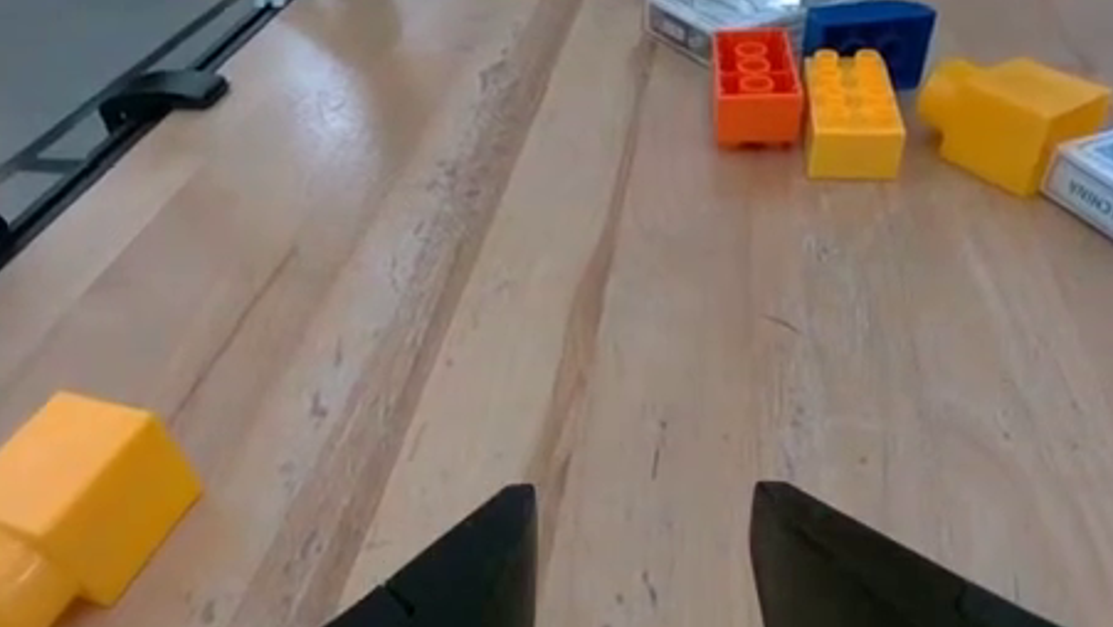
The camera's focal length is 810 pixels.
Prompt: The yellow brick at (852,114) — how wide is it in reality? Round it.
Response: 0.03 metres.

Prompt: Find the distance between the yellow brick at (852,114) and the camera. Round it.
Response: 0.29 metres.

